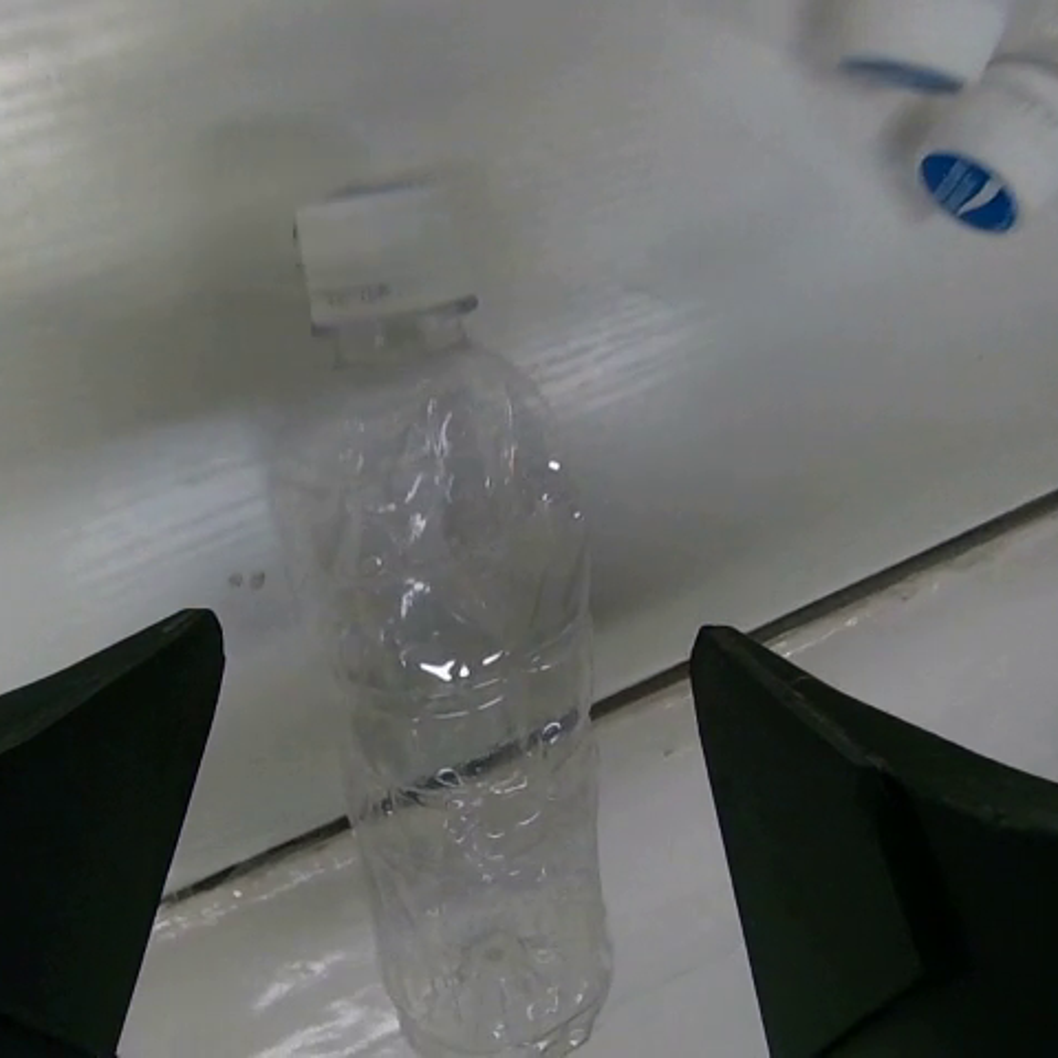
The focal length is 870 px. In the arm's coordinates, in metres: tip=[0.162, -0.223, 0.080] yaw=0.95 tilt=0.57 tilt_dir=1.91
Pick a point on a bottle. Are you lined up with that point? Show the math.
Bottle: pixel (426, 501)
Where the gripper would land: (364, 494)
Offset right in the picture ≈ 0.015 m
Offset up in the picture ≈ -0.004 m
Picture right, in the arm's axes = (cos(yaw), sin(yaw)) = (cos(0.95), sin(0.95)) = (0.582, 0.813)
Picture up, in the arm's axes = (-sin(yaw), cos(yaw)) = (-0.813, 0.582)
Move = offset right × picture right + offset up × picture up = 0.015 × (0.582, 0.813) + (-0.004) × (-0.813, 0.582) = (0.012, 0.010) m
Target = tip + move = (0.162, -0.223) + (0.012, 0.010) = (0.174, -0.213) m
Length of the move = √(0.012² + 0.010²) = 0.016 m
Lined up (within 0.02 m)? 0.016 < 0.02, so yes
